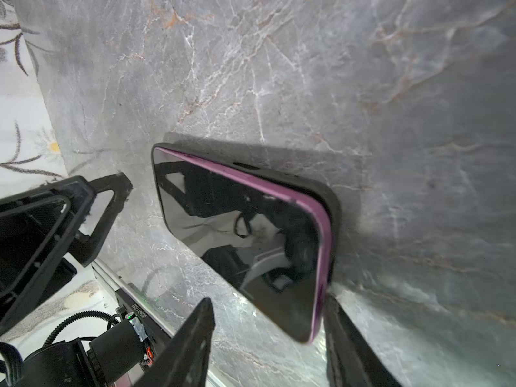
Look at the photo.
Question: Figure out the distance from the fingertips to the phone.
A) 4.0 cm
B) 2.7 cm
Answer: A

